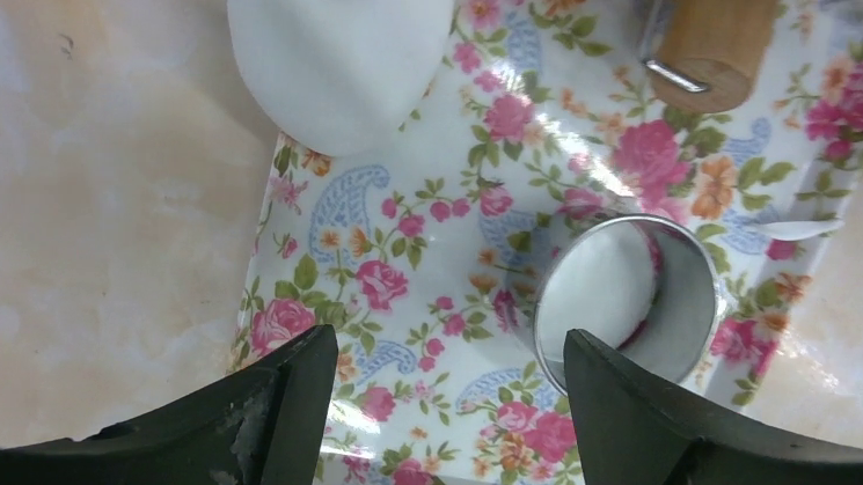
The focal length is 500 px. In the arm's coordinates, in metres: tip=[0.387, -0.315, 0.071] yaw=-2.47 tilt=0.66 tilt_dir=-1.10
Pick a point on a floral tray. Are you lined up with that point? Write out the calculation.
Floral tray: pixel (538, 136)
Where the gripper would land if lowered straight down: (428, 303)
Gap right in the picture ≈ 0.039 m
Gap up in the picture ≈ 0.062 m
Picture right, in the arm's axes = (cos(yaw), sin(yaw)) = (cos(-2.47), sin(-2.47)) = (-0.783, -0.622)
Picture up, in the arm's axes = (-sin(yaw), cos(yaw)) = (0.622, -0.783)
Move = gap right × picture right + gap up × picture up = 0.039 × (-0.783, -0.622) + 0.062 × (0.622, -0.783) = (0.008, -0.073) m
Target = tip + move = (0.387, -0.315) + (0.008, -0.073) = (0.395, -0.388) m
Length of the move = √(0.008² + (-0.073)²) = 0.073 m
Lined up (within 0.02 m)? 0.073 ≥ 0.02, so no
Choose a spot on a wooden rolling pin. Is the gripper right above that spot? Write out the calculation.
Wooden rolling pin: pixel (718, 31)
Where the gripper would land if lowered straight down: (428, 303)
Gap right in the picture ≈ 0.079 m
Gap up in the picture ≈ 0.090 m
Picture right, in the arm's axes = (cos(yaw), sin(yaw)) = (cos(-2.47), sin(-2.47)) = (-0.783, -0.622)
Picture up, in the arm's axes = (-sin(yaw), cos(yaw)) = (0.622, -0.783)
Move = gap right × picture right + gap up × picture up = 0.079 × (-0.783, -0.622) + 0.090 × (0.622, -0.783) = (-0.006, -0.120) m
Target = tip + move = (0.387, -0.315) + (-0.006, -0.120) = (0.381, -0.435) m
Length of the move = √((-0.006)² + (-0.120)²) = 0.120 m
Lined up (within 0.02 m)? 0.120 ≥ 0.02, so no
